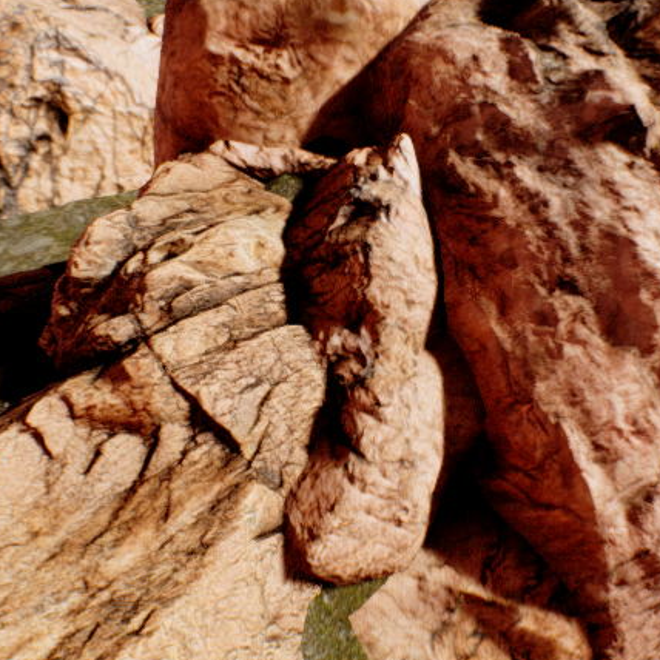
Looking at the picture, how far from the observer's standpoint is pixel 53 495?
592 cm

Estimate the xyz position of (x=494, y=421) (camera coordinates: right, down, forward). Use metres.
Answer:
(2.02, 1.10, 5.94)

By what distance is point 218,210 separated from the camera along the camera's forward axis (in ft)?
22.9

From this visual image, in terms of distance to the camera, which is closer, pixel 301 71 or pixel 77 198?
pixel 301 71

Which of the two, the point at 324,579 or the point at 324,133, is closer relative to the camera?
the point at 324,579

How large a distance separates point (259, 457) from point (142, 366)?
1666 millimetres

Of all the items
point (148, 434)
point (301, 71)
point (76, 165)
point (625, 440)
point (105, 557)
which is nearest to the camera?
point (625, 440)

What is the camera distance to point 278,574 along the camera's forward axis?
5.66m

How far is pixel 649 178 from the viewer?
5.40 metres

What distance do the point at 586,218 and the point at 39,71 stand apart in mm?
20424

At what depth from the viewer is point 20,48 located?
18.2m

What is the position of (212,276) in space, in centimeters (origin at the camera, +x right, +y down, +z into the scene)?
(-141, -68, 621)

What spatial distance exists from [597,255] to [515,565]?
12.0ft

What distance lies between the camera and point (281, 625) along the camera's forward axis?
5.66 m

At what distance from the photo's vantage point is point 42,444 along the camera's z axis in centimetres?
598

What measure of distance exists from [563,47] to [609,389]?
4602mm

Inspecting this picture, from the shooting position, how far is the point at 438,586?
5.74 m

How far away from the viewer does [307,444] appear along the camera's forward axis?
6127mm

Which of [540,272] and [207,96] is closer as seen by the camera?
[540,272]

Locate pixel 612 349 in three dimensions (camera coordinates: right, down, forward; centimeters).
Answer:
(312, 20, 514)

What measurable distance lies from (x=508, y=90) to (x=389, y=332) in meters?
3.58

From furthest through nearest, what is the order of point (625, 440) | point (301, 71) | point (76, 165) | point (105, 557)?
point (76, 165)
point (301, 71)
point (105, 557)
point (625, 440)

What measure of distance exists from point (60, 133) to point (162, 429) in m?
17.8
